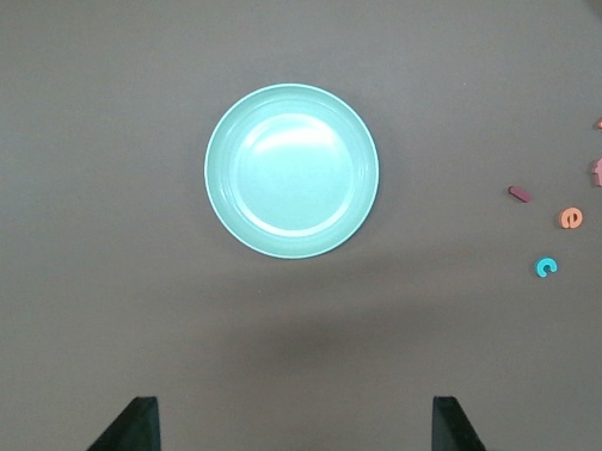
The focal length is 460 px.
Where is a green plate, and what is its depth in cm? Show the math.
Location: (292, 171)
Opposite edges: (204, 171), (379, 171)
Size in the image = 379 - 204 = 175 px
Actual size: about 19.8 cm
Distance = focal length * actual size / size in the image = 460 * 19.8 / 175 = 52.0 cm
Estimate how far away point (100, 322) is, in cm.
57.1
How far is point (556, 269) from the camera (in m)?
0.566
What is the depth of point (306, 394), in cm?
58.6
